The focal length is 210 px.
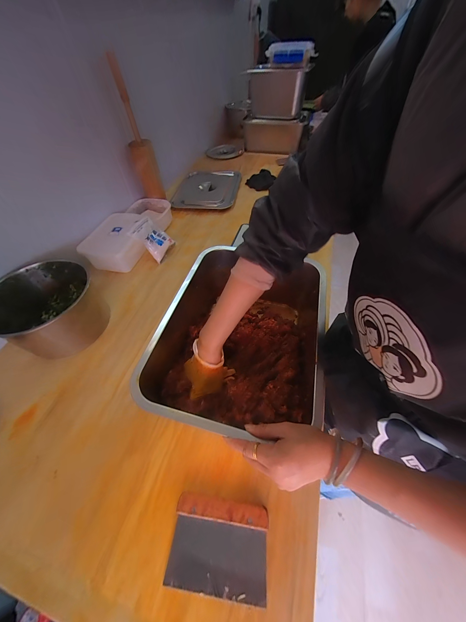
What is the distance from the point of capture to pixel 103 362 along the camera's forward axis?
1.780ft

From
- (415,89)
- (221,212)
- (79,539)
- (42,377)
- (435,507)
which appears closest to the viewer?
(415,89)

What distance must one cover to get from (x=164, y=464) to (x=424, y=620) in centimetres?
131.9

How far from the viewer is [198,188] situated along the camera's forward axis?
3.865 feet

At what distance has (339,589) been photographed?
0.901 m

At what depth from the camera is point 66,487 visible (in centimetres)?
39.3

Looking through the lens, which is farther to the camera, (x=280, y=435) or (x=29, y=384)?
(x=29, y=384)

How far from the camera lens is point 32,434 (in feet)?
1.455

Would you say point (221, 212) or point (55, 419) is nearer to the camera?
point (55, 419)

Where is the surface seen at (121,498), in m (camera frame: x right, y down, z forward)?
(-0.198, 0.332, 0.379)

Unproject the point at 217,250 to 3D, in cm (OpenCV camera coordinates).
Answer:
(-4.0, -15.1, 53.5)

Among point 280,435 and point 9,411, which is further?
point 9,411

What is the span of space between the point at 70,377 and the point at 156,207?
808mm

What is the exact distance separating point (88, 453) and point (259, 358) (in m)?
0.390

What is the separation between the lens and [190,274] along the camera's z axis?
0.481 m

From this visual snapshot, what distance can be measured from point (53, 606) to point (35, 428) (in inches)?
10.79

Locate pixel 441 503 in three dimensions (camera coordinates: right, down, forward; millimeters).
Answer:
(208, 192, 213)

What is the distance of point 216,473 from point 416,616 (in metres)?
1.238

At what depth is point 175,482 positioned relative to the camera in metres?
0.395

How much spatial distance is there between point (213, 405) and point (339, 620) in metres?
1.242

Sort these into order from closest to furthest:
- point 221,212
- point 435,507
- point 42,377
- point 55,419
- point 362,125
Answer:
point 362,125
point 435,507
point 55,419
point 42,377
point 221,212

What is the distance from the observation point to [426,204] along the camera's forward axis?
157 mm

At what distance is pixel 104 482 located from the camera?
1.300 feet
